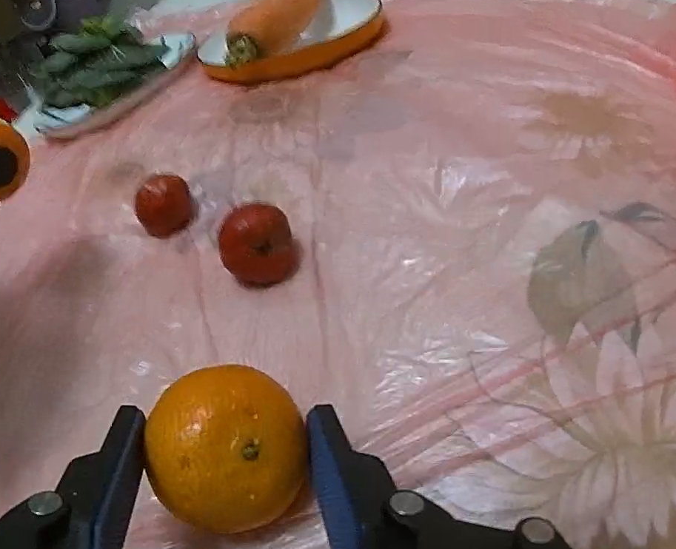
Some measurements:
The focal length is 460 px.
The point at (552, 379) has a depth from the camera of 12.9 cm.
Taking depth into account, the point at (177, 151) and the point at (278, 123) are 6.9 cm apart.
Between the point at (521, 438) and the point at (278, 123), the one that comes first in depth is the point at (521, 438).
